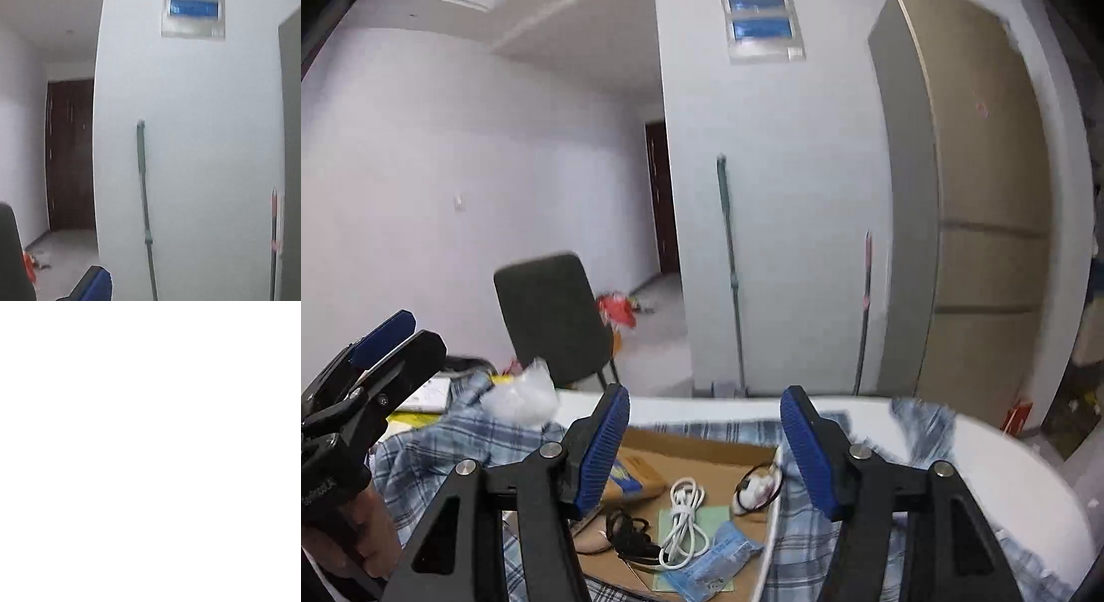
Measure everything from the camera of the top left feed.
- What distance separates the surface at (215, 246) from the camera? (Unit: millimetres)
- 1323 millimetres
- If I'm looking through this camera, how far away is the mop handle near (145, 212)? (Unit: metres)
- 1.308 metres
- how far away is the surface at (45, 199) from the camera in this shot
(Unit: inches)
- 154.1 inches
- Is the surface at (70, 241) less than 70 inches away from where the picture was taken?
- No
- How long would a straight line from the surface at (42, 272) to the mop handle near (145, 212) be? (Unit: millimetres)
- 1793 millimetres
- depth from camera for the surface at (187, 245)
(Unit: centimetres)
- 132.4 centimetres
